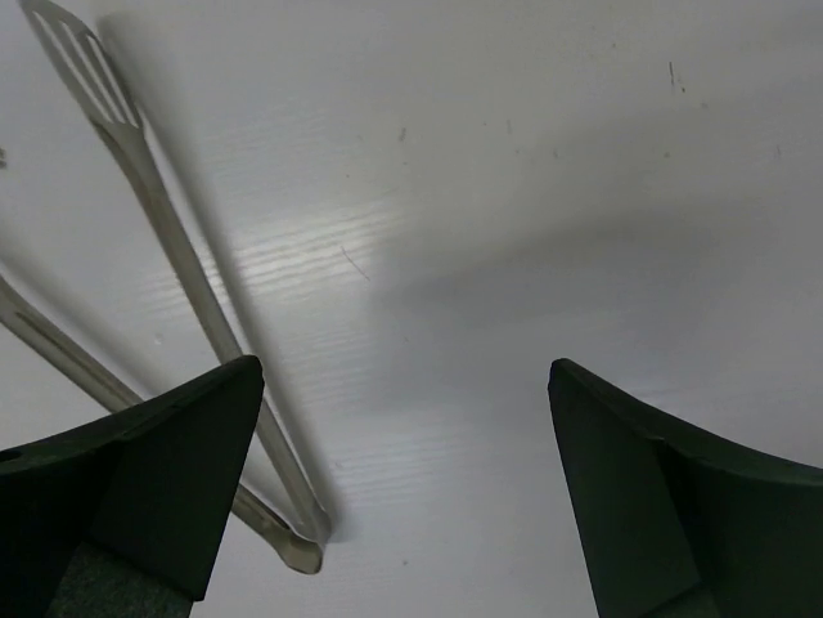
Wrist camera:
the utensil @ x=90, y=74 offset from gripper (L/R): 14.4cm left.
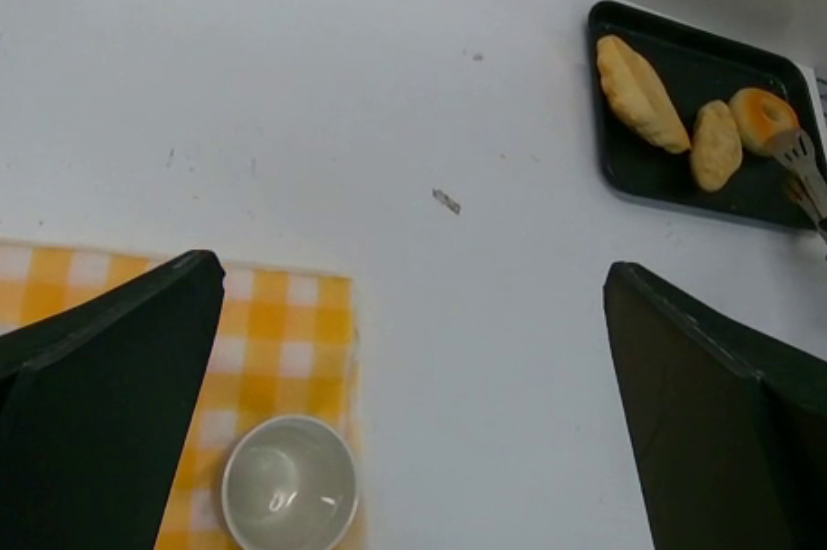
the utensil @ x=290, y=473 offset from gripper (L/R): 8.8cm left.
